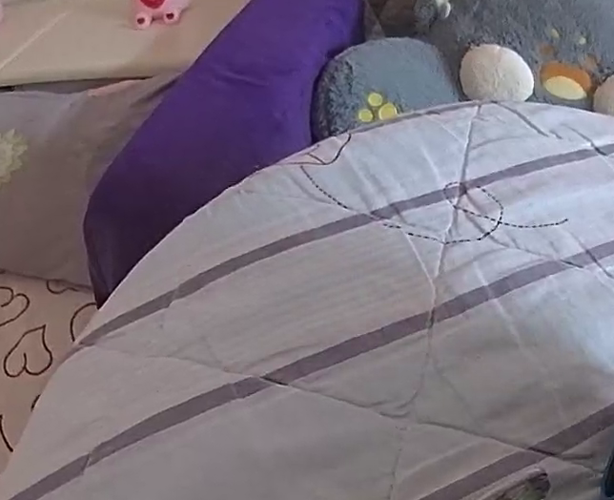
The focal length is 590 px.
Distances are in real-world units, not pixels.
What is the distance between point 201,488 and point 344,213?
0.468 ft

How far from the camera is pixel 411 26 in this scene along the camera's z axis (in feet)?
2.678

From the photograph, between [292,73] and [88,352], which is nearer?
[88,352]

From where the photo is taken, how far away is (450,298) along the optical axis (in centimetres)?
23.7

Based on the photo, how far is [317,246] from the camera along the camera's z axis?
0.852 feet

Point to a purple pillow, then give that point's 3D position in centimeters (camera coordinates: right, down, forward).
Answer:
(224, 94), at (-8.8, -17.3, 62.8)

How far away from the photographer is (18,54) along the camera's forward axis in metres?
1.064

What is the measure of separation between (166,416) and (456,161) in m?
0.191

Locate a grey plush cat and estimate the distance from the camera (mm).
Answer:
(550, 37), 703 mm

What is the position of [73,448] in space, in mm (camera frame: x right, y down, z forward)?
(-88, 71, 198)

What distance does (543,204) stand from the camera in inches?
10.81

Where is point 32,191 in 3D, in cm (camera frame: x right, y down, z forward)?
(-41.1, -10.7, 82.8)

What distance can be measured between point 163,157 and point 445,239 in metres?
0.371

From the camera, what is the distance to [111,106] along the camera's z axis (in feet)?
2.821

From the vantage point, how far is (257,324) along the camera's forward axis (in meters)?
0.232

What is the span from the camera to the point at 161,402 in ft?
0.685

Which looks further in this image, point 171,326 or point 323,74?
point 323,74

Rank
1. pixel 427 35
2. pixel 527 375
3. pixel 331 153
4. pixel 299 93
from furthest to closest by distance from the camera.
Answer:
pixel 427 35, pixel 299 93, pixel 331 153, pixel 527 375

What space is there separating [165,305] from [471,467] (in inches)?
5.52
